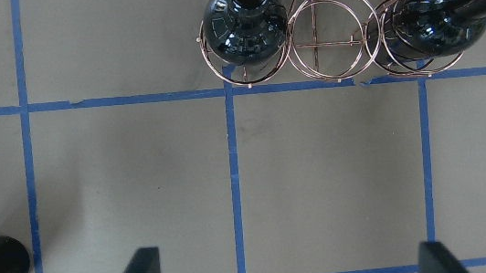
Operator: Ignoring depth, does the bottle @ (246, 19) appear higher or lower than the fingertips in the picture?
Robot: higher
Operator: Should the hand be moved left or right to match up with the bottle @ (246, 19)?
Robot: left
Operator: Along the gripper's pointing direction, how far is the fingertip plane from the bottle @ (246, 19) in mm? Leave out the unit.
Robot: 133
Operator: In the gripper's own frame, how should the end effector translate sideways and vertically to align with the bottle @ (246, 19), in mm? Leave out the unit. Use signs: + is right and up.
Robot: -18, 99
